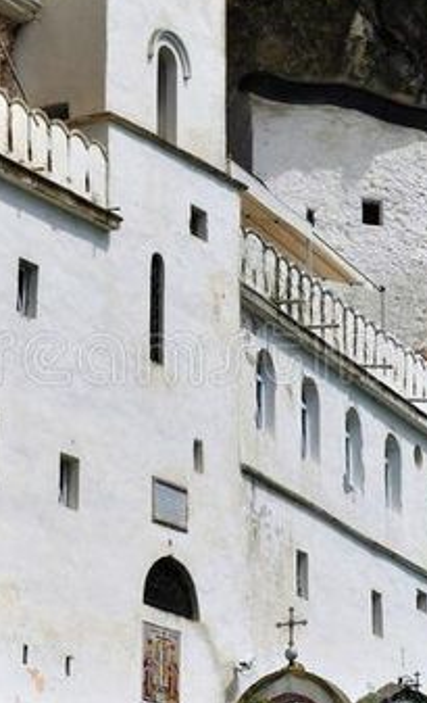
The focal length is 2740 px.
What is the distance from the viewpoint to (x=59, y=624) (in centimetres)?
3230

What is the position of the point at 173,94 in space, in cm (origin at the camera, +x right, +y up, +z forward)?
(-55, 353, 3777)

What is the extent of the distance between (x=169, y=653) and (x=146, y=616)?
2.10ft

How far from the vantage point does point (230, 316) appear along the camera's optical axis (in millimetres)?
37372

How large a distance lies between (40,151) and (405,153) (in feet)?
37.4

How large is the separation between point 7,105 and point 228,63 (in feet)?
32.1

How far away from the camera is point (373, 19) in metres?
43.2

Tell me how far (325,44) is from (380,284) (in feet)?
13.2

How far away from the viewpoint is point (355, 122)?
4395 centimetres

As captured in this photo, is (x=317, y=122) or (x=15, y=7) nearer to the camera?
(x=15, y=7)

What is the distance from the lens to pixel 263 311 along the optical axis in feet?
127

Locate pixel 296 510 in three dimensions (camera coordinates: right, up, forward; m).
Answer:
(1.17, -2.23, 38.69)

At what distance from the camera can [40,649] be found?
1253 inches

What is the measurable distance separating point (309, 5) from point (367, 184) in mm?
3263

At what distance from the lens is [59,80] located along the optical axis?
119 feet

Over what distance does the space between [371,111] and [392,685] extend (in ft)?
38.2

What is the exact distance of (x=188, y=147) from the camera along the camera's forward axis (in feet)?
123

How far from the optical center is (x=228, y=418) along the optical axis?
36.8 metres

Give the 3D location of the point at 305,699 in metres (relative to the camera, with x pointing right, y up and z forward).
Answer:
(1.12, -4.25, 33.62)
